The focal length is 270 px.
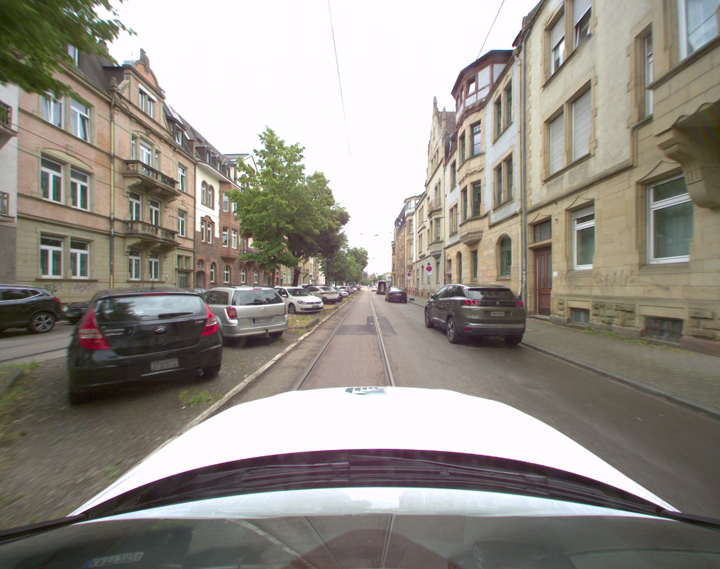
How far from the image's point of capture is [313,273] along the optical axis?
251 ft

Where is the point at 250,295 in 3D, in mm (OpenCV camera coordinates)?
(-2691, 258, 6722)

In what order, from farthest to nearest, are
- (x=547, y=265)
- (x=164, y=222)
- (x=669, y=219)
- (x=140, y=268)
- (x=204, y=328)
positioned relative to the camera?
1. (x=164, y=222)
2. (x=140, y=268)
3. (x=547, y=265)
4. (x=669, y=219)
5. (x=204, y=328)

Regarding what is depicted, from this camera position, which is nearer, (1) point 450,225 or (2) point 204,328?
(2) point 204,328

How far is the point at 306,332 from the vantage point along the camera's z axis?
8.56 metres

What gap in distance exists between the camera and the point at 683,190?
5276mm

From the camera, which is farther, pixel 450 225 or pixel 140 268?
pixel 450 225

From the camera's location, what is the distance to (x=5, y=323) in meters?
8.20

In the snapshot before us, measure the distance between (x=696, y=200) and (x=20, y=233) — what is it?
22.6 m

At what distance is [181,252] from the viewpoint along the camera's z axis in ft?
73.7

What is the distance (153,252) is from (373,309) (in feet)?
53.4

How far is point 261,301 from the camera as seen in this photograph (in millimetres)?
6780

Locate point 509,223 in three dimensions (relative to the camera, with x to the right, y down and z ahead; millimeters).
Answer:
(7115, -2873, 12847)

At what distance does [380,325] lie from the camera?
10.4 meters

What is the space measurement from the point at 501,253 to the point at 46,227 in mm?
22352

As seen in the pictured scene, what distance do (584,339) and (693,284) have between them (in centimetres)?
236

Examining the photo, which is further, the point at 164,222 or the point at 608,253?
the point at 164,222

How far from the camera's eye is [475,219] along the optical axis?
16.1 meters

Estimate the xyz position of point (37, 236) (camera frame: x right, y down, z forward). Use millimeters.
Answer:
(-14884, -2172, 12771)

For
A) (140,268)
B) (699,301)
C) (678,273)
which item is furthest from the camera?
(140,268)

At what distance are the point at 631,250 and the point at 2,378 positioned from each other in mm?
12676

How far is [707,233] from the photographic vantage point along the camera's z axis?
5292 mm

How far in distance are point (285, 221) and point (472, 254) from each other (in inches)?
473
